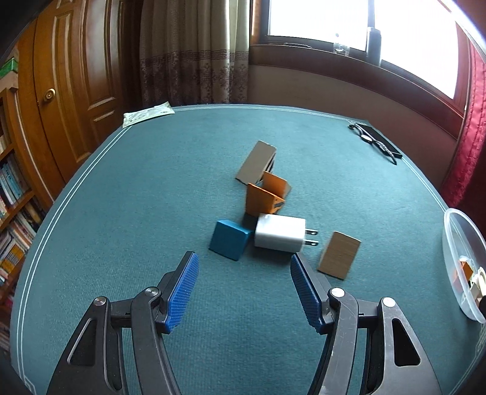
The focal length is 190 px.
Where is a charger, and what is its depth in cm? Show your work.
Position in the image: (280, 233)
Edges: (284, 251), (289, 216)
Span in pixels = sqrt((289 - 284)^2 + (251 - 216)^2) = 35 px
Physical span ≈ 3.1 cm
Depth = focal length * physical span / span in pixels = 190 * 3.1 / 35 = 16.8 cm
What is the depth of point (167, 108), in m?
0.45
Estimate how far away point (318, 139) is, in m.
0.34
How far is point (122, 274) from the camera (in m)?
0.14
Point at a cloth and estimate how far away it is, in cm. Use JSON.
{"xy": [121, 213], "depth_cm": 18.9}
